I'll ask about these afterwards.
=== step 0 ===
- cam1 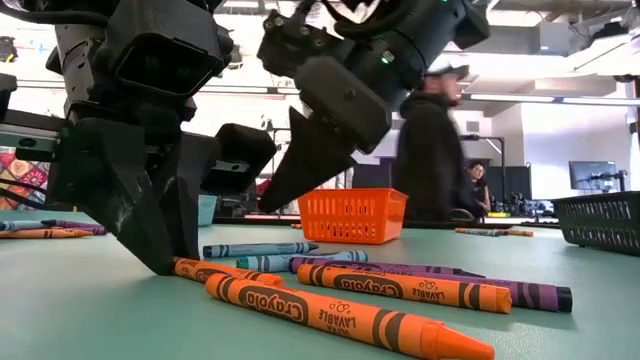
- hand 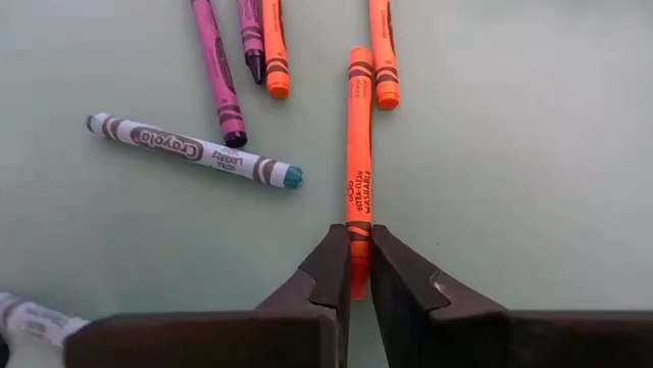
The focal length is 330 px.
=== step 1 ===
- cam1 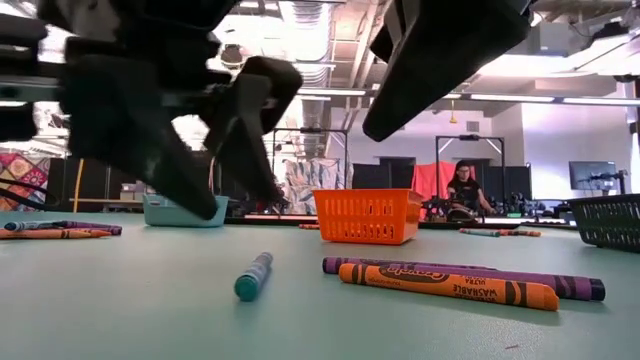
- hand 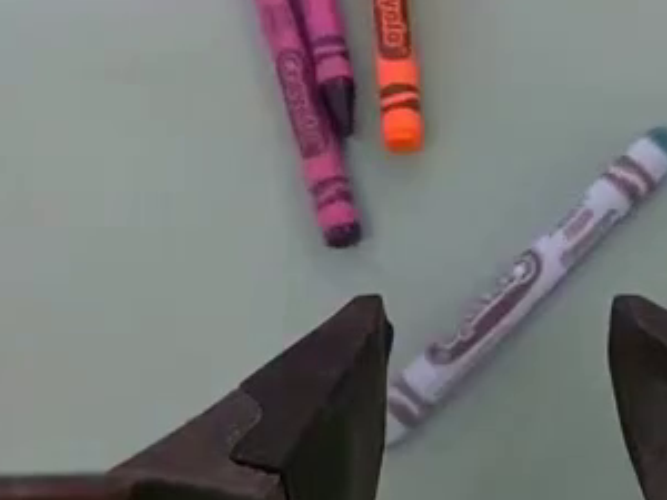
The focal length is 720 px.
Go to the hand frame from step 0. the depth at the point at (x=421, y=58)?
about 0.113 m
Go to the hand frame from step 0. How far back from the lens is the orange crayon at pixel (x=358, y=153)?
about 0.104 m
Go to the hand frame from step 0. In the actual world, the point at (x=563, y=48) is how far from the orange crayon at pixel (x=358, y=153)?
about 0.082 m
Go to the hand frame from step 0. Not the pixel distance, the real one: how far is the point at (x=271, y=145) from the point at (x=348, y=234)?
about 0.039 m
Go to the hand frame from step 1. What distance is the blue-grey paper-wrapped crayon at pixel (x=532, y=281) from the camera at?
about 0.138 m
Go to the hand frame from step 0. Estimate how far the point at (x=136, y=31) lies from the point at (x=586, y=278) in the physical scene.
about 0.169 m
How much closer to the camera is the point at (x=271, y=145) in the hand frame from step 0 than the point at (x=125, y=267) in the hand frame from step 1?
0.065 m
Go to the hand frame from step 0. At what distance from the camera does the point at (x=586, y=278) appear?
about 0.099 m
